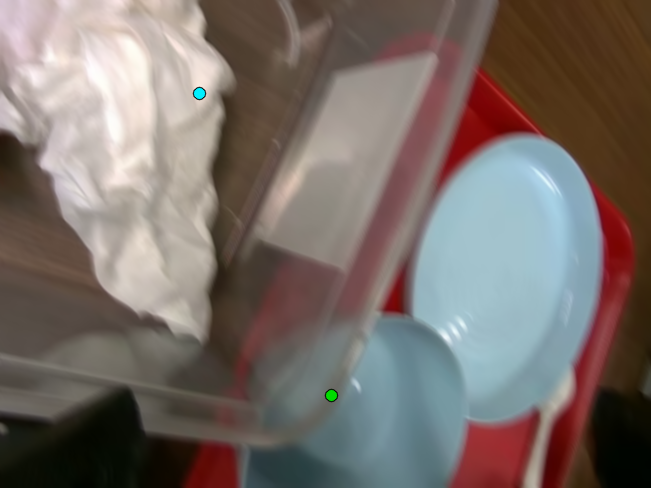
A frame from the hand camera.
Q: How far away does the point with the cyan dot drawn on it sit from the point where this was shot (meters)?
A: 0.162 metres
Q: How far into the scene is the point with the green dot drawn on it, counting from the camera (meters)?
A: 0.126 metres
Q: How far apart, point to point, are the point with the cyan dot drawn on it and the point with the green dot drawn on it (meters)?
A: 0.109 metres
